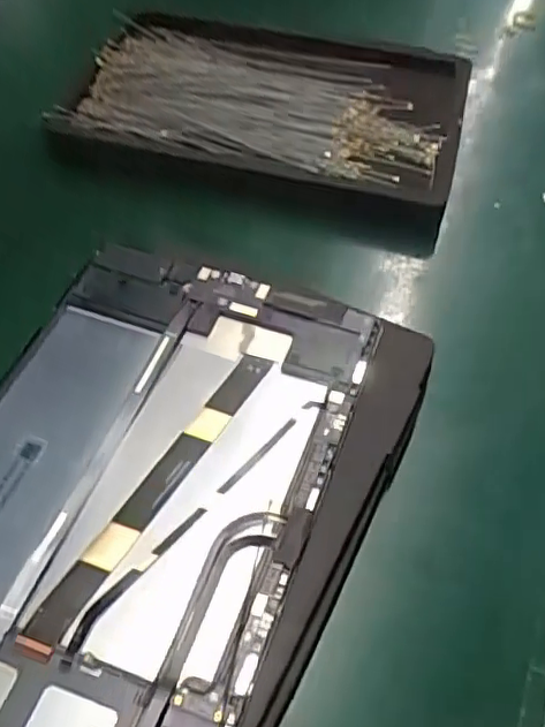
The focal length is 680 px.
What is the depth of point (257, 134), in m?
0.422
